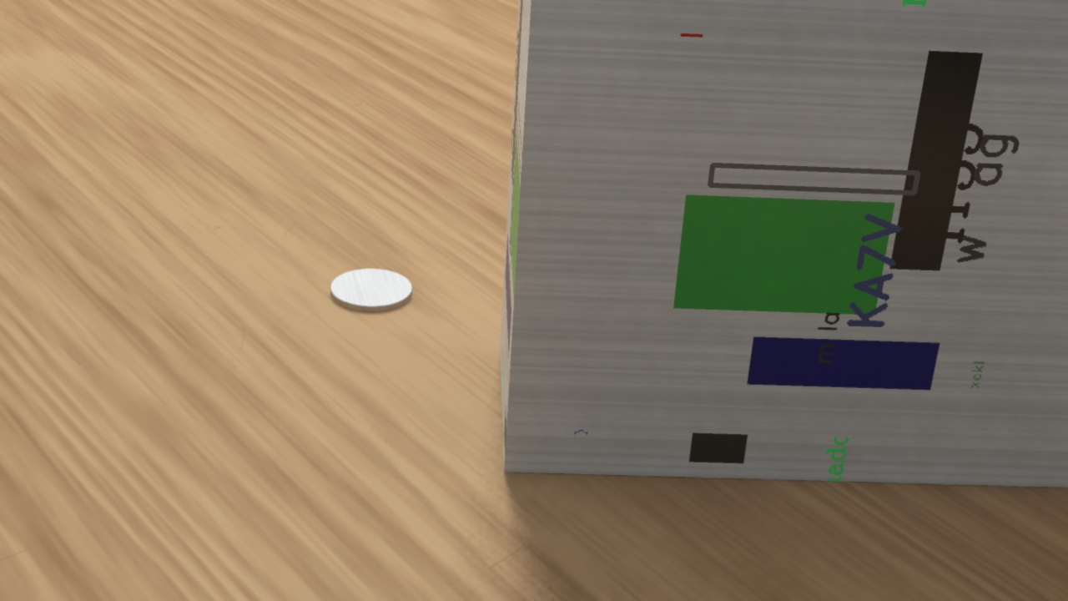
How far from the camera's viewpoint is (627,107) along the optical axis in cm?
33.7

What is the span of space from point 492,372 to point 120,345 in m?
0.100

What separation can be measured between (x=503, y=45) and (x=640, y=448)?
320 mm

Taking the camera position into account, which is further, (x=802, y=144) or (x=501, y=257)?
(x=501, y=257)

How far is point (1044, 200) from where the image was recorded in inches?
13.81

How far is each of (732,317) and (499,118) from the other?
9.57 inches

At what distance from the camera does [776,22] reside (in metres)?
0.329

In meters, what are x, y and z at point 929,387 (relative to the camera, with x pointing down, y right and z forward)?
(0.021, 0.093, 0.373)

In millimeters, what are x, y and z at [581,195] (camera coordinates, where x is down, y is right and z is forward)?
(-23, 11, 346)

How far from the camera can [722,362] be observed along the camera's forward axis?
36.7cm

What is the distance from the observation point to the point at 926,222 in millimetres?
352

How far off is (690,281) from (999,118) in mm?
76

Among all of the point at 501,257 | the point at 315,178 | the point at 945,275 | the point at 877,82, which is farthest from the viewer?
the point at 315,178

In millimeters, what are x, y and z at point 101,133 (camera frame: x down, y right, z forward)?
(-58, -151, 552)

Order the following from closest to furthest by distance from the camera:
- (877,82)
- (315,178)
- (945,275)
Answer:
(877,82) < (945,275) < (315,178)

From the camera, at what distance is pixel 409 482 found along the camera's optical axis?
37.5cm

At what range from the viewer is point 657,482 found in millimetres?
380

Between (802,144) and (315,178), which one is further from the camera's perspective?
(315,178)

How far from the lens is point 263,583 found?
0.338 m

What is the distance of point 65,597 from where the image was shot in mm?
330

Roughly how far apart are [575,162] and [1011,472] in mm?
136

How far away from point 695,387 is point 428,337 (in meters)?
0.095
